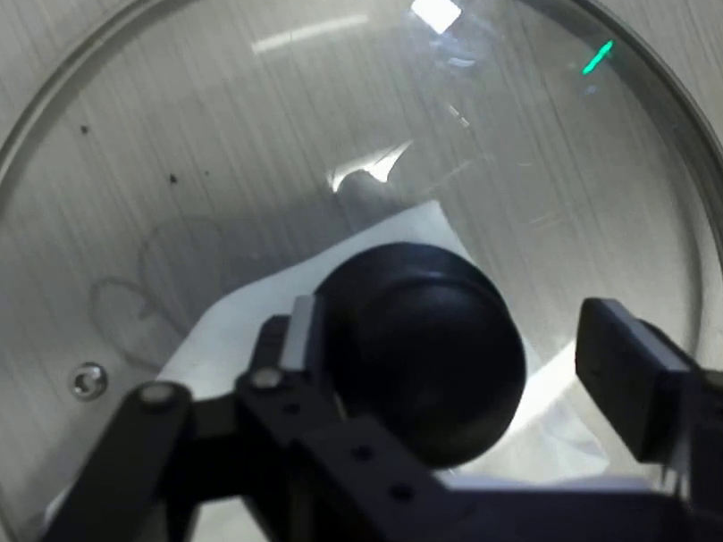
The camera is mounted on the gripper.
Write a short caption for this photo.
A dark gripper reaches around the round black knob of a clear lid.

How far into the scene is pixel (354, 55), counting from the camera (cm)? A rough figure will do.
approx. 21 cm

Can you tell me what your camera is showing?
I see a clear, round lid with a black knob from above, with my gripper's dark fingers on either side of the knob and something white and sheet-like underneath on a brushed metal surface.

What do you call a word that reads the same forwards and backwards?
A word that reads the same in both directions is called a palindrome.

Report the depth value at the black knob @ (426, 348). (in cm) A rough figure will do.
approx. 15 cm

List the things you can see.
clear lid, black knob, white cloth or paper, gripper fingers, brushed metal surface

